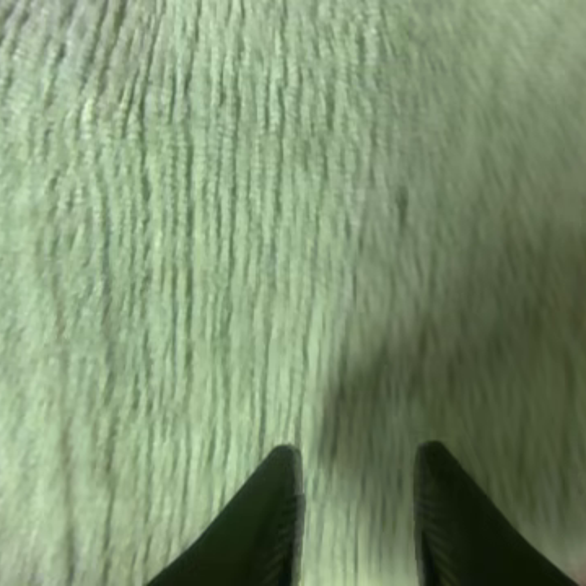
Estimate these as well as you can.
- pre-approach fingertip alignment for the green cloth seen at (238, 227): Left: 2 centimeters and up: 4 centimeters
- TCP to the green cloth seen at (238, 227) along tool axis: 3 centimeters
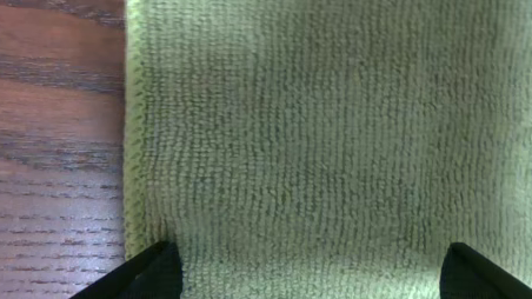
- pre-approach fingertip alignment for the green cloth seen at (400, 70): Right: 2 centimeters and up: 4 centimeters
